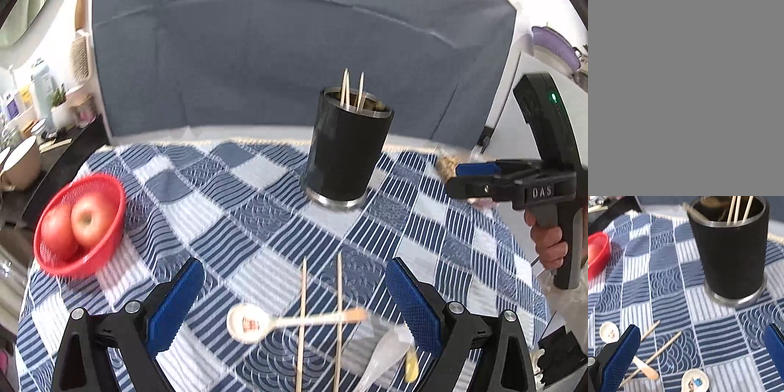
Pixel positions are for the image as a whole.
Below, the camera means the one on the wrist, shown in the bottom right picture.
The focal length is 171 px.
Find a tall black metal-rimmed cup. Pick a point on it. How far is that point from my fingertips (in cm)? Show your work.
Where the fingertips would meet: pixel (701, 327), depth ~ 12.9 cm
Tall black metal-rimmed cup: pixel (731, 251), depth ~ 20.1 cm
Ahead = object depth - fingertip depth = 20.1 - 12.9 = 7.2 cm
Right of the fingertips ~ 3.6 cm
Down from the fingertips ~ -7.1 cm
Straight-line distance = sqrt(ahead**2 + right**2 + down**2) = sqrt(7.2**2 + 3.6**2 + (-7.1)**2) = 10.7 cm
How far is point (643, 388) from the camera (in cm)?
23.0
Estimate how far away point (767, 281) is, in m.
0.308
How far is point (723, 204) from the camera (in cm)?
24.2
